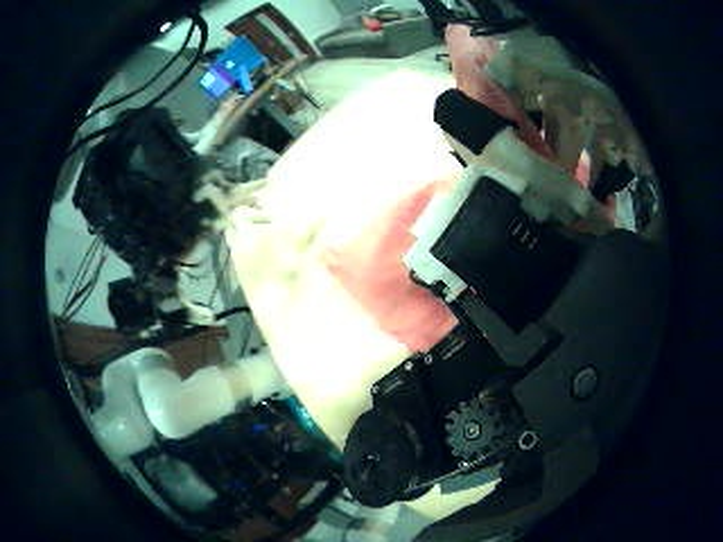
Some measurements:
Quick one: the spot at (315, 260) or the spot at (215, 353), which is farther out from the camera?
the spot at (215, 353)

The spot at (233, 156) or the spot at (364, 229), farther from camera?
the spot at (233, 156)

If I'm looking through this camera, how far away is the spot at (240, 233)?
16.7 inches

